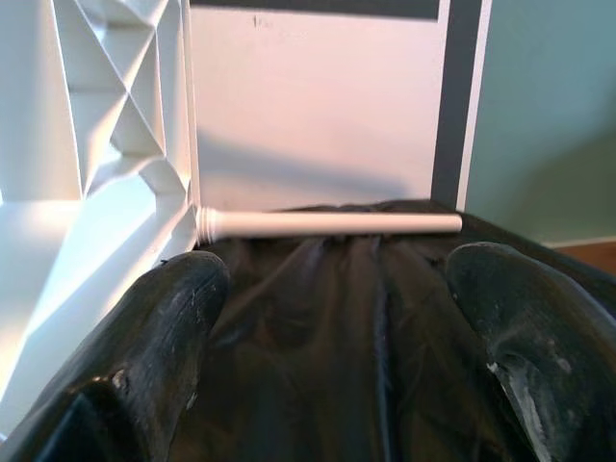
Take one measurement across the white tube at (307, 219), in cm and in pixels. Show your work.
Real size ≈ 35.5 cm
Endpoints: (195, 224), (457, 214)
Apparent size = √((457 - 195)² + (224 - 214)²) = 262 px
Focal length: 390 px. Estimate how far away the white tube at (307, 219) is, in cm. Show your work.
Distance = focal length · real size / apparent size = 390 · 35.5 / 262 = 52.8 cm
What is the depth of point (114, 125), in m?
0.24
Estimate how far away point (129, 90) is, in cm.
26.4
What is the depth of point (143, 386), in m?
0.06
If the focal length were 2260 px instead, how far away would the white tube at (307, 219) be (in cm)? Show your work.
Distance = focal length · real size / apparent size = 2260 · 35.5 / 262 = 306.2 cm
